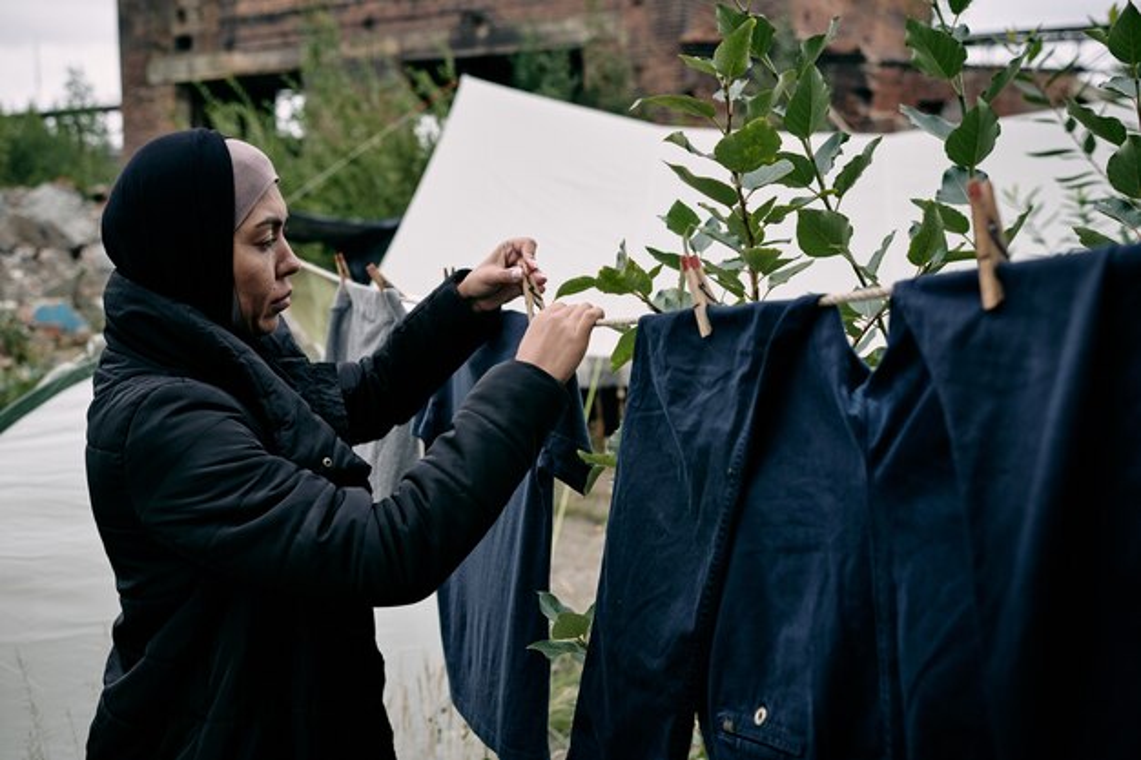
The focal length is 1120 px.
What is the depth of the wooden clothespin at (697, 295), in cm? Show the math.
Edge pixels: (688, 254), (710, 333)
Actual size ~ 9.2 cm
Size in the image = sqrt((710 - 688)**2 + (333 - 254)**2) = 82 px
Depth = focal length * actual size / size in the image = 1120 * 9.2 / 82 = 125.7 cm
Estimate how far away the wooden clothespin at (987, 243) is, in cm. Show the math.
Edge pixels: (980, 176), (996, 308)
Actual size ~ 10.8 cm
Size in the image = sqrt((996 - 980)**2 + (308 - 176)**2) = 133 px
Depth = focal length * actual size / size in the image = 1120 * 10.8 / 133 = 90.9 cm
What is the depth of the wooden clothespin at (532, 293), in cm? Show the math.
Edge pixels: (523, 262), (536, 315)
Actual size ~ 8.5 cm
Size in the image = sqrt((536 - 523)**2 + (315 - 262)**2) = 55 px
Depth = focal length * actual size / size in the image = 1120 * 8.5 / 55 = 173.1 cm
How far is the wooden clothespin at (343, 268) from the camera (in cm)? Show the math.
Edge pixels: (336, 252), (347, 282)
Actual size ~ 7.5 cm
Size in the image = sqrt((347 - 336)**2 + (282 - 252)**2) = 32 px
Depth = focal length * actual size / size in the image = 1120 * 7.5 / 32 = 262.5 cm
